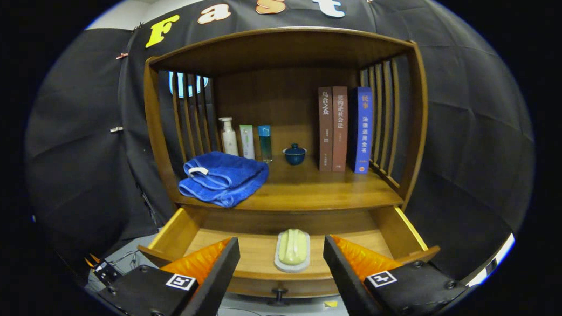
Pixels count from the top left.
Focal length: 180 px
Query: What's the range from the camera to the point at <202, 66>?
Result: 15.4 in
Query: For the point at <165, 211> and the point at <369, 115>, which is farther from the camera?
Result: the point at <165, 211>
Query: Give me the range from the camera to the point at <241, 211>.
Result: 13.4 in
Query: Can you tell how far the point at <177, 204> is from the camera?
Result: 14.2 in
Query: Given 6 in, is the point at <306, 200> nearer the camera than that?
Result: no
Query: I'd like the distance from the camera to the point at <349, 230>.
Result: 15.1 in
